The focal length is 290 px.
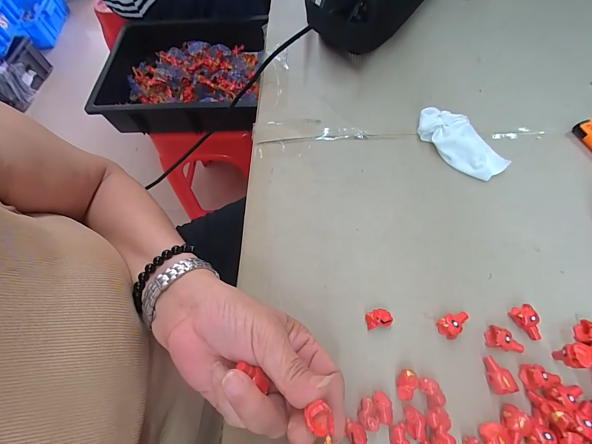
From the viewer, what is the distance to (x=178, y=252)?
24.5cm

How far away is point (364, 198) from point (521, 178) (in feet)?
0.519

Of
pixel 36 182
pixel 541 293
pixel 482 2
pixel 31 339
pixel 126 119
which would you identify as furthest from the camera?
pixel 126 119

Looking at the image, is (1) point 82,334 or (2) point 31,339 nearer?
(2) point 31,339

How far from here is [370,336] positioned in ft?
0.795

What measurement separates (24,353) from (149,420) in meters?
0.111

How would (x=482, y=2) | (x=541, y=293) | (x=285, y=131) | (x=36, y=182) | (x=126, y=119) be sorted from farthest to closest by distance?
(x=126, y=119)
(x=482, y=2)
(x=285, y=131)
(x=541, y=293)
(x=36, y=182)

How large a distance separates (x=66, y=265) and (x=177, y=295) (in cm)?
7.4

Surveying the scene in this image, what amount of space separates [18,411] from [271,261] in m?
0.188

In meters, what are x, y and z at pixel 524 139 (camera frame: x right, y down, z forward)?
(0.245, -0.088, 0.313)

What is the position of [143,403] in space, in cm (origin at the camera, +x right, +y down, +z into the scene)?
(-11.2, 13.4, 21.5)

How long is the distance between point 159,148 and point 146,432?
63.6 cm

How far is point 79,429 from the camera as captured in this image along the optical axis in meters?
0.177

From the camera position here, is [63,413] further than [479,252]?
No

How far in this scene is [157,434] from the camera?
0.790 feet

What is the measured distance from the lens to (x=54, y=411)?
0.560 feet

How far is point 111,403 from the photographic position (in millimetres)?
194

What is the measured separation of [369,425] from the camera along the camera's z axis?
208 millimetres

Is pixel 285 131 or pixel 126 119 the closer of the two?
pixel 285 131

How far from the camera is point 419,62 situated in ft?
1.210

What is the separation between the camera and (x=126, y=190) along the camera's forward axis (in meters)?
0.305

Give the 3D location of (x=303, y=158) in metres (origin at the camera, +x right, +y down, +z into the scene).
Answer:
(0.009, -0.071, 0.326)

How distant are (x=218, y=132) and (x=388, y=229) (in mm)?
524
